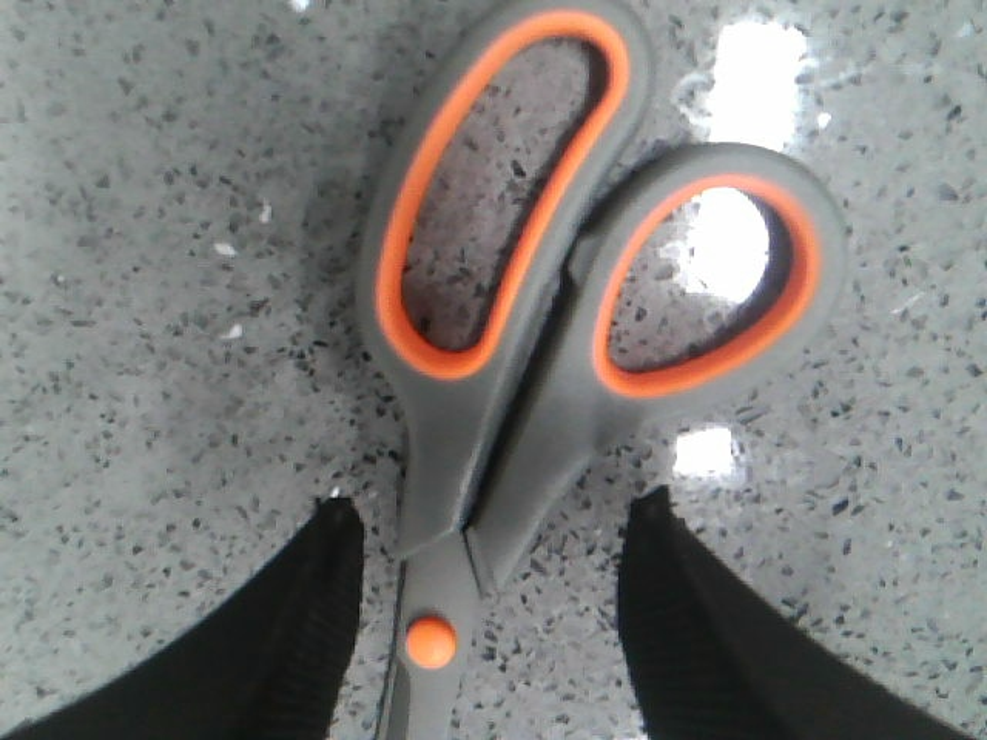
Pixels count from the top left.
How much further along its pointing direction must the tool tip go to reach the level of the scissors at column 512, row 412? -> It's 2.7 cm.
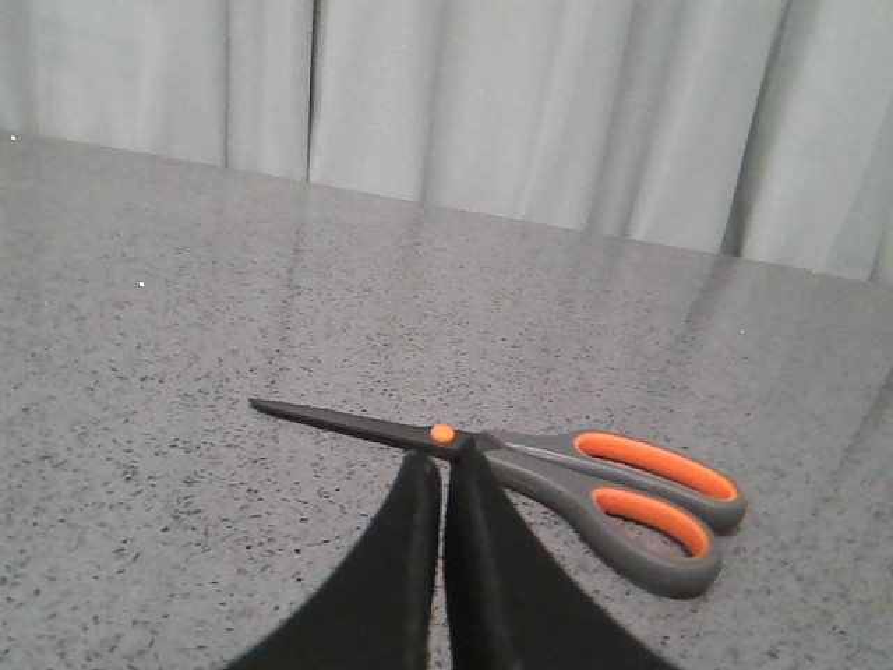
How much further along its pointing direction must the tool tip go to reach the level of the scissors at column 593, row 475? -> It's 13.8 cm.
